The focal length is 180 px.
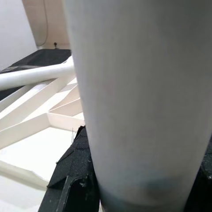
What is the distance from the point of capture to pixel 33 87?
0.464m

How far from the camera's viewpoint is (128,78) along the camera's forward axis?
43mm

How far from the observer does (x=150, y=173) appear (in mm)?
50

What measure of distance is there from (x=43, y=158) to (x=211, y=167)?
26.5cm

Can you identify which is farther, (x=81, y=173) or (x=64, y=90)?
(x=64, y=90)

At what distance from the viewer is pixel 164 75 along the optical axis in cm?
4.1

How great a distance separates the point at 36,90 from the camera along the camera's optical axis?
0.434 metres

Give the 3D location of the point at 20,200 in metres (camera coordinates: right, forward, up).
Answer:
(-0.105, 0.232, -0.116)

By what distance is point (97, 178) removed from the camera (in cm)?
6.2

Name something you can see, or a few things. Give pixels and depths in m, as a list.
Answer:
- leg (155,88): 0.043 m

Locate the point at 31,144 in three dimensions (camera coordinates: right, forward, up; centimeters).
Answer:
(-12.4, 31.2, -6.5)

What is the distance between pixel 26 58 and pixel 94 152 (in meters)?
0.825

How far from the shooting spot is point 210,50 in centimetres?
3.8

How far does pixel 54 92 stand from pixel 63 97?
0.132 ft

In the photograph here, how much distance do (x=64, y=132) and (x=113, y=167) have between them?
0.291 meters

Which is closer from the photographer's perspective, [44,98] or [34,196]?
[34,196]

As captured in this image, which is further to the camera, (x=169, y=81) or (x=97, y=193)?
(x=97, y=193)

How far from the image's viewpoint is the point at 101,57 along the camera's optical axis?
0.044 metres
